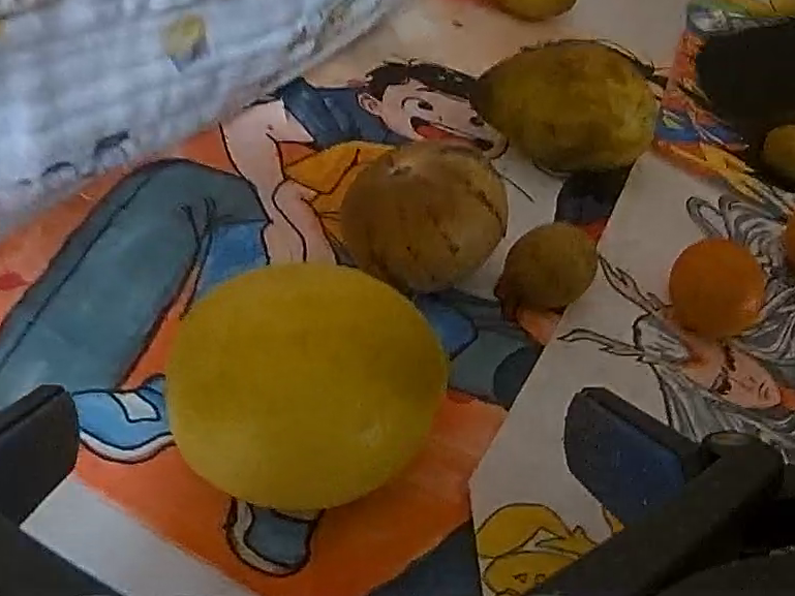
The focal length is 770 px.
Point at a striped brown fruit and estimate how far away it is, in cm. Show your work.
Pixel: (425, 216)
Edges: (354, 174), (494, 251)
Apparent size = √((494 − 354)² + (251 − 174)²) = 160 px
True size ≈ 4.7 cm
Distance from the camera = focal length × true size ÷ apparent size = 770 × 4.7 ÷ 160 = 22.6 cm
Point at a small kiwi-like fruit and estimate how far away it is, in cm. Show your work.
Pixel: (548, 267)
Edges: (544, 314), (549, 224)
Apparent size = √((549 − 544)² + (314 − 224)²) = 90 px
True size ≈ 2.8 cm
Distance from the camera = focal length × true size ÷ apparent size = 770 × 2.8 ÷ 90 = 24.0 cm
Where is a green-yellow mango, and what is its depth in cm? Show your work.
Pixel: (569, 106)
Edges: (559, 41), (575, 173)
Apparent size = √((575 − 559)² + (173 − 41)²) = 133 px
True size ≈ 5.2 cm
Distance from the camera = focal length × true size ÷ apparent size = 770 × 5.2 ÷ 133 = 30.1 cm
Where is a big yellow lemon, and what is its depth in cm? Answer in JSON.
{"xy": [305, 385], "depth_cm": 14.8}
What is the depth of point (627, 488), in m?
0.110
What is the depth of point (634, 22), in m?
0.466
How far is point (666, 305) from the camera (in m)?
0.239
